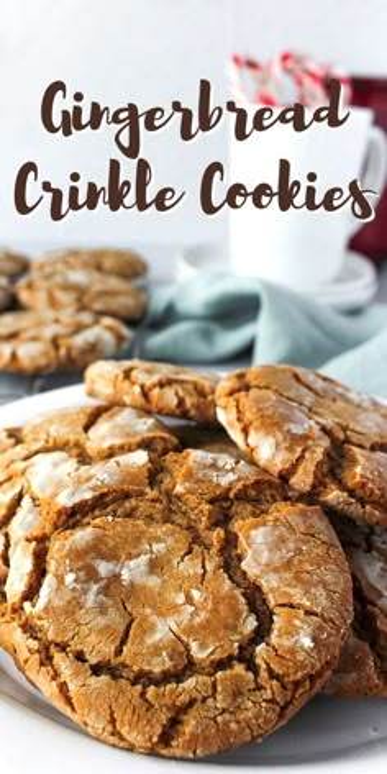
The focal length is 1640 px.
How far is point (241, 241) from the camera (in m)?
1.024
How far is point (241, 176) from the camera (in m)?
0.997
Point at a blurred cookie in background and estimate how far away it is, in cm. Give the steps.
Position in the image: (82, 292)
Edges: (17, 287), (146, 300)
Size in the image = sqrt((146 - 17)**2 + (300 - 287)**2) = 130 px
Actual size ~ 7.5 cm
Depth = focal length * actual size / size in the image = 1640 * 7.5 / 130 = 94.6 cm
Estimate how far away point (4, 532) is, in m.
0.595
